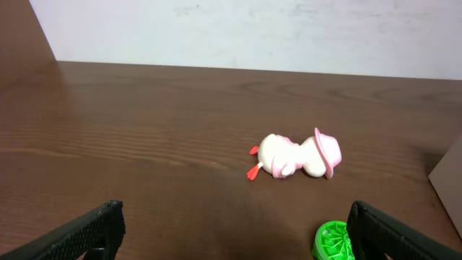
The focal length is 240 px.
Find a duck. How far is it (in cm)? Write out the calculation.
Location: (293, 157)
Opposite edges: (258, 152), (341, 153)
Size in the image = √((341 − 258)² + (153 − 152)²) = 83 px
True size ≈ 10.5 cm
Distance = focal length × true size ÷ size in the image = 240 × 10.5 ÷ 83 = 30.4 cm
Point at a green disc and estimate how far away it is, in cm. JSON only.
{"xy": [333, 242], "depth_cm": 22.1}
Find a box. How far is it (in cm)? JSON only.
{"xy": [450, 177], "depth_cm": 27.6}
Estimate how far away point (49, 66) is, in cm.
60.5
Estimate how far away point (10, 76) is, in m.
0.53
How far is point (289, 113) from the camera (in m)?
0.44
